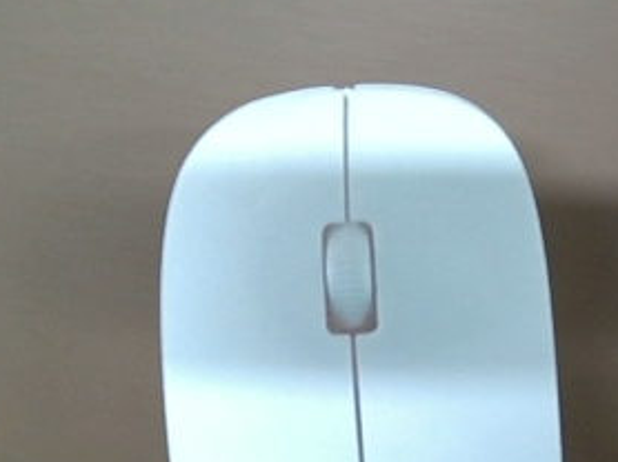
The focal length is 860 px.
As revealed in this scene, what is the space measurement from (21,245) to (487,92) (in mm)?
106

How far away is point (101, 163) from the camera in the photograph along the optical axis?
0.19 metres

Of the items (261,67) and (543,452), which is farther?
(261,67)

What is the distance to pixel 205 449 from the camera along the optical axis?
0.13m

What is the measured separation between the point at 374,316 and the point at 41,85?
101mm

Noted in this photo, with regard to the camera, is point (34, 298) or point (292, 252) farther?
point (34, 298)

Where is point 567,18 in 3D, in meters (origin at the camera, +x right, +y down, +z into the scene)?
(0.053, -0.043, 0.170)

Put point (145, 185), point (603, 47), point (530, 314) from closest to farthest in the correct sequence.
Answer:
point (530, 314) → point (603, 47) → point (145, 185)

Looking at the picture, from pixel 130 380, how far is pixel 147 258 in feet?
0.09

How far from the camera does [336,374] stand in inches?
5.11

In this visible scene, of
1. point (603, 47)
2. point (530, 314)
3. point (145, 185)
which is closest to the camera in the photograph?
point (530, 314)

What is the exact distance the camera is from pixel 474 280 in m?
0.13

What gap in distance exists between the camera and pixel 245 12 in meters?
0.18

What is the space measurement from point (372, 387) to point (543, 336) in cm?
2.7

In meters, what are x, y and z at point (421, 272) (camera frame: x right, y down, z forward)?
(0.017, 0.006, 0.129)

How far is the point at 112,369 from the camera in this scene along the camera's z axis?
0.20 metres

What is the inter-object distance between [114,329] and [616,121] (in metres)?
0.12

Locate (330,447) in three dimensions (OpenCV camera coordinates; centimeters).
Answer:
(0.3, 3.3, 13.1)

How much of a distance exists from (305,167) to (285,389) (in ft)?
0.11

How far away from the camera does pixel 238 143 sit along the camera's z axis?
0.439 ft

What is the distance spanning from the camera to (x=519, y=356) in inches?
5.06

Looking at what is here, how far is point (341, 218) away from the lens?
131mm

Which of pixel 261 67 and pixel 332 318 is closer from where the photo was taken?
pixel 332 318
